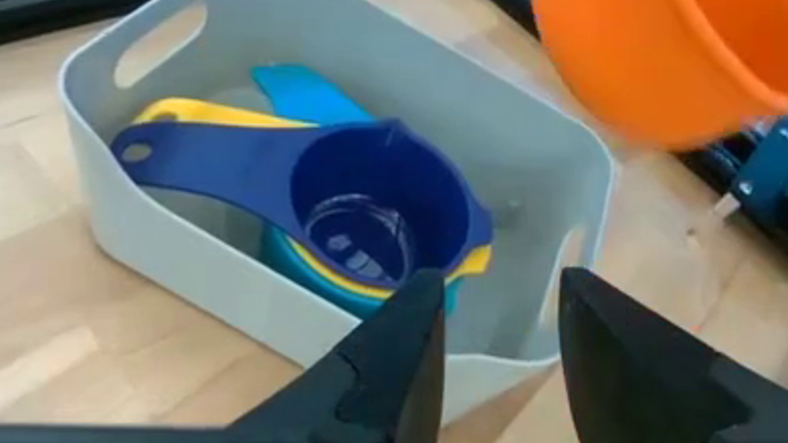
Q: Q: lateral offset of the orange measuring cup at <681, 39> from the end effector's fingertips. [inches]
A: right: 1.6
Q: Relative to the hand, does the grey basket at <285, 17> fall on the left or right?
A: left
